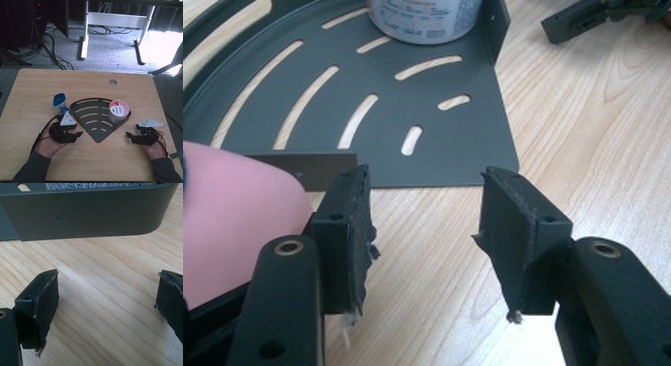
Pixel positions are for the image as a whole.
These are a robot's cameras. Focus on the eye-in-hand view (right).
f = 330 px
- the tray at (x=439, y=145) distance from lens (centimetres): 21.5
- which nearer the can at (x=425, y=20) or the point at (x=433, y=179): point at (x=433, y=179)
- dist the can at (x=425, y=20) to the tray at (x=439, y=145) (centimetres): 9.6
- farther object (the point at (x=592, y=86) | the point at (x=554, y=154)): point at (x=592, y=86)
- the point at (x=313, y=44) to the point at (x=664, y=213) straight line (centimetres): 26.4
- the point at (x=664, y=213) or the point at (x=485, y=44) in front: point at (x=664, y=213)
